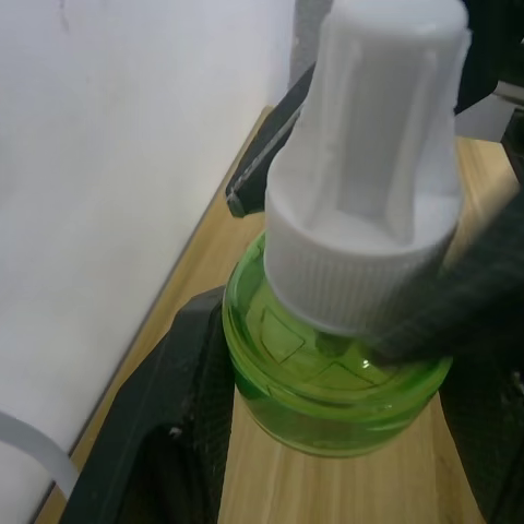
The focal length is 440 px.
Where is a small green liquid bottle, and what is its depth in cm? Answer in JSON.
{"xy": [311, 388], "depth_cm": 6.7}
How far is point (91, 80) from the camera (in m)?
0.219
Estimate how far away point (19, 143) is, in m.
0.179
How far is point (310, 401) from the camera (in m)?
0.067
